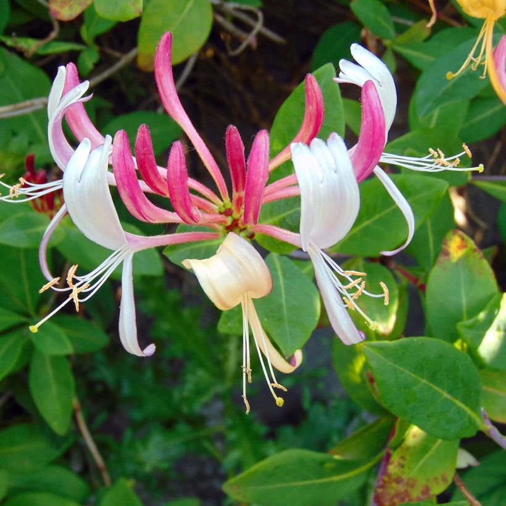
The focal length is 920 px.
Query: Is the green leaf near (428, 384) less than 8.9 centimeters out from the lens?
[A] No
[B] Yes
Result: [A] No
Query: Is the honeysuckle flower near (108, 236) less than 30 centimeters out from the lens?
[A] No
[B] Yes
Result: [B] Yes
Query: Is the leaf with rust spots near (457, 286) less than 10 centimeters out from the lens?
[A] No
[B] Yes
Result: [A] No
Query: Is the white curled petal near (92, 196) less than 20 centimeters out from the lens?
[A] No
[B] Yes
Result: [B] Yes
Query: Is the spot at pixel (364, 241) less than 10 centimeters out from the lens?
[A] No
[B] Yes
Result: [A] No
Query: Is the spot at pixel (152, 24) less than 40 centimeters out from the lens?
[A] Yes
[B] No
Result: [A] Yes
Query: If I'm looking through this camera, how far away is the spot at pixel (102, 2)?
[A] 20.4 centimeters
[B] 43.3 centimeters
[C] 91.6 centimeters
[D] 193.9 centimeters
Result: [A] 20.4 centimeters
